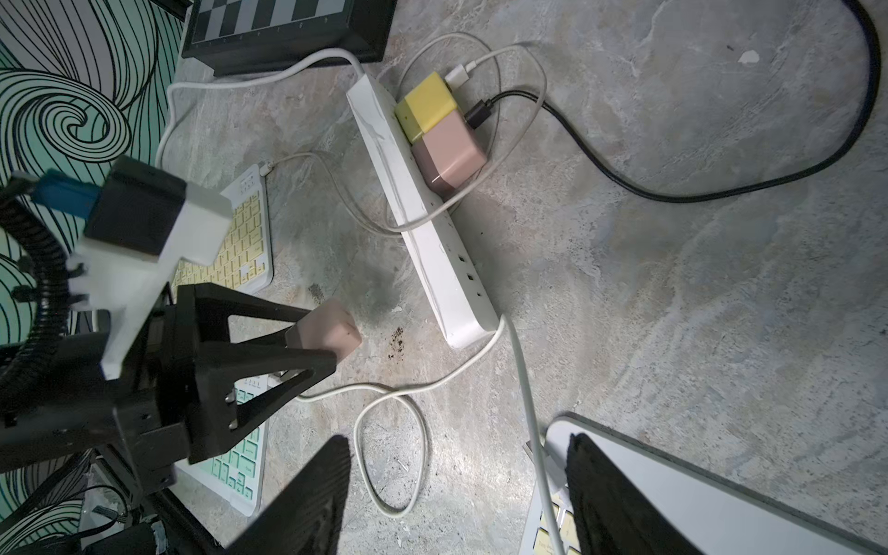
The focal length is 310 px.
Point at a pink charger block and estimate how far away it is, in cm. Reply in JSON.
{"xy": [448, 155], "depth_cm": 22.8}
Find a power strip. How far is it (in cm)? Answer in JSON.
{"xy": [445, 268], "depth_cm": 19.7}
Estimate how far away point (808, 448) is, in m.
0.147
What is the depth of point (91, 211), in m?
0.135
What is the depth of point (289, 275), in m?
0.341
